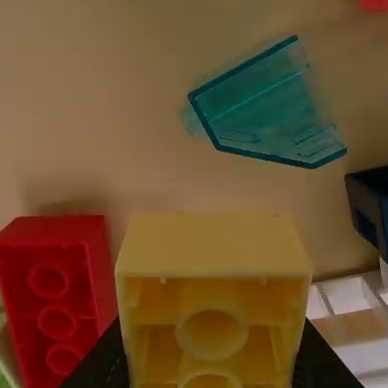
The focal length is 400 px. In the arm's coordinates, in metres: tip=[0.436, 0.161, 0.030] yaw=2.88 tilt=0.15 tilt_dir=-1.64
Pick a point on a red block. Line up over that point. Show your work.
Red block: at (56, 296)
Where the gripper would land: (202, 331)
Gap right in the picture: about -0.049 m
Gap up in the picture: about -0.011 m, after correcting for the viewing angle (in raw pixels, the point is above the landing spot)
Picture right, in the arm's axes = (cos(yaw), sin(yaw)) = (cos(2.88), sin(2.88)) = (-0.966, 0.259)
Picture up, in the arm's axes = (-sin(yaw), cos(yaw)) = (-0.259, -0.966)
Move = gap right * picture right + gap up * picture up = -0.049 * (-0.966, 0.259) + (-0.011) * (-0.259, -0.966) = (0.050, -0.002) m
New position = tip + move = (0.436, 0.161) + (0.050, -0.002) = (0.486, 0.159) m
Length of the move = sqrt(0.050^2 + (-0.002)^2) = 0.050 m
Lined up to begin with (within 0.02 m)? 0.050 >= 0.02, so no
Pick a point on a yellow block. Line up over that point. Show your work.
Yellow block: at (212, 246)
Where the gripper would land: (202, 331)
Gap right in the picture: about 0.002 m
Gap up in the picture: about 0.030 m
Picture right, in the arm's axes = (cos(yaw), sin(yaw)) = (cos(2.88), sin(2.88)) = (-0.966, 0.259)
Picture up, in the arm's axes = (-sin(yaw), cos(yaw)) = (-0.259, -0.966)
Move = gap right * picture right + gap up * picture up = 0.002 * (-0.966, 0.259) + 0.030 * (-0.259, -0.966) = (-0.010, -0.028) m
New position = tip + move = (0.436, 0.161) + (-0.010, -0.028) = (0.426, 0.133) m
Length of the move = sqrt((-0.010)^2 + (-0.028)^2) = 0.030 m
Lined up to begin with (within 0.02 m)? 0.030 >= 0.02, so no
